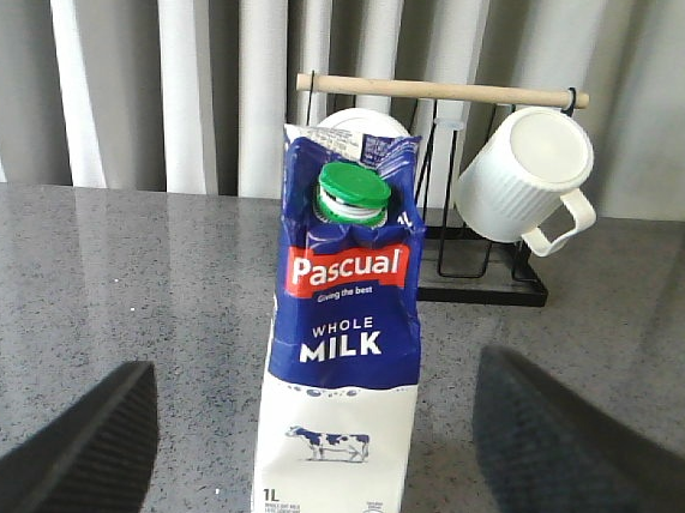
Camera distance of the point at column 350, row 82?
47.9 centimeters
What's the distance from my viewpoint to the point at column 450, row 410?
40.3 centimeters
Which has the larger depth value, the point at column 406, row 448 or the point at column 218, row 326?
the point at column 218, row 326
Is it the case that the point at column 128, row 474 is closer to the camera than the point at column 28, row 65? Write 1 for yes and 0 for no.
1
